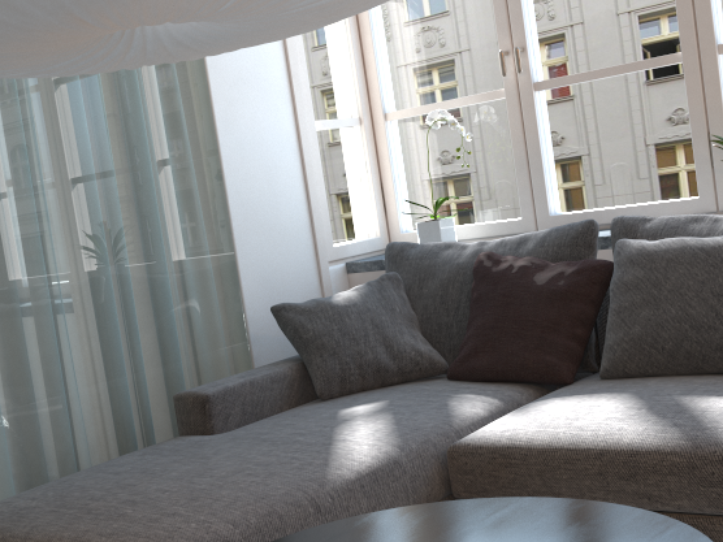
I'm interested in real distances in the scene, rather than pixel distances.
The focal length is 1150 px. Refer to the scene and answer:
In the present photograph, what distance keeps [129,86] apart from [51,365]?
0.98 meters

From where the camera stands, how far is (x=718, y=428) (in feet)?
8.89

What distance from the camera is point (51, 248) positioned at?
348 centimetres

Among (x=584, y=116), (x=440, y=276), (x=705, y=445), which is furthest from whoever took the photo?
(x=584, y=116)

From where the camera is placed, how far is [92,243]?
361 cm

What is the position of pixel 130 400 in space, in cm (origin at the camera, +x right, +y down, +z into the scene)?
(-75, 42, 369)

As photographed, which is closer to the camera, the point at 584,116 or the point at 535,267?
the point at 535,267

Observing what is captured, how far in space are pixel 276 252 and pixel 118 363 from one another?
0.88 metres

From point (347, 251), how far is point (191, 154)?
910mm

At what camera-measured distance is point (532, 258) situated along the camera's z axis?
3.73 m

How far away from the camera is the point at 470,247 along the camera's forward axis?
13.1 feet

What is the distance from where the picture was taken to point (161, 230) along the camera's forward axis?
386cm

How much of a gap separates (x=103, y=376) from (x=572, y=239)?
61.4 inches

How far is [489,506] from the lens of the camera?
2.17m

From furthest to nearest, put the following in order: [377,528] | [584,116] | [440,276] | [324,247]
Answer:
1. [584,116]
2. [324,247]
3. [440,276]
4. [377,528]

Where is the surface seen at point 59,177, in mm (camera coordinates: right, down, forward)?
(-940, -292, 3527)

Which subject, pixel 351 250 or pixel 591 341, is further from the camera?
pixel 351 250

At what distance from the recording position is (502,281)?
146 inches

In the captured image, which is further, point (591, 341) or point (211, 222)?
point (211, 222)

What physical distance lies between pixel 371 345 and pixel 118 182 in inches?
38.7

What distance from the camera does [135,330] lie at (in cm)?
373

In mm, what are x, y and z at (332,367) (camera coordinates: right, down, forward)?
(-96, 312, 3718)

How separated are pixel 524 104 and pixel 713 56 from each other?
718mm
